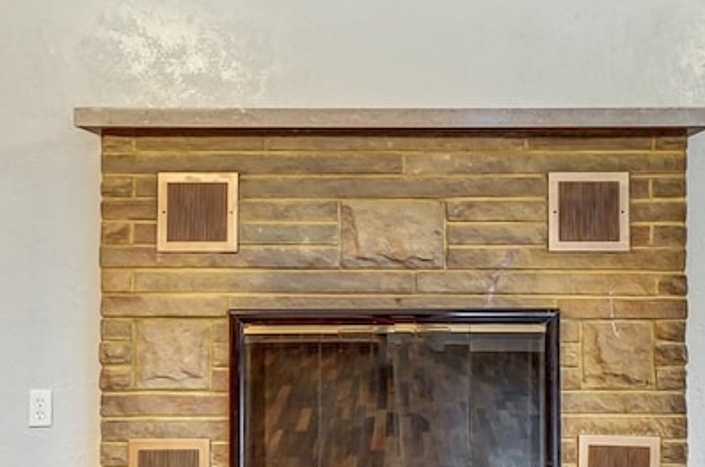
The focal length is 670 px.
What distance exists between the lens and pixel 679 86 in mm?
2379

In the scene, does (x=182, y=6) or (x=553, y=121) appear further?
(x=182, y=6)

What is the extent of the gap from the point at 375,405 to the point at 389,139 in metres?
0.90

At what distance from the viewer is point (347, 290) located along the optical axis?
228cm

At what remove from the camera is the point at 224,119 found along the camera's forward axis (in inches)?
87.7

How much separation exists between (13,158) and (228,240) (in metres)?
0.89

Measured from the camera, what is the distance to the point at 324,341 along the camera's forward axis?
89.2 inches

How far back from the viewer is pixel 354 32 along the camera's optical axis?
2.50 meters

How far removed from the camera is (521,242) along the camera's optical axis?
2233 mm

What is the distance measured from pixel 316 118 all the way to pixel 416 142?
1.14 ft

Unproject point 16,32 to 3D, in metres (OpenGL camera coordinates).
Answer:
(-1.21, 0.73, -2.58)

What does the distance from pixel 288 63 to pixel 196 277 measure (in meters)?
0.85

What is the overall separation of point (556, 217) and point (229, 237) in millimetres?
1108

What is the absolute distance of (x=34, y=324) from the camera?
2523 millimetres

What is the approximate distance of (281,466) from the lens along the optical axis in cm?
227

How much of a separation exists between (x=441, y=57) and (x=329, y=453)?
4.81 ft

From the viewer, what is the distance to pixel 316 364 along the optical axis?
89.0 inches

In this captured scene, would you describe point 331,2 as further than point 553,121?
Yes

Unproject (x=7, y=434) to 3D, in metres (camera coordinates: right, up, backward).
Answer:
(-1.25, -0.73, -2.52)

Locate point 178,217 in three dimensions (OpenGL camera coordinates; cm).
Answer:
(-58, 5, -233)
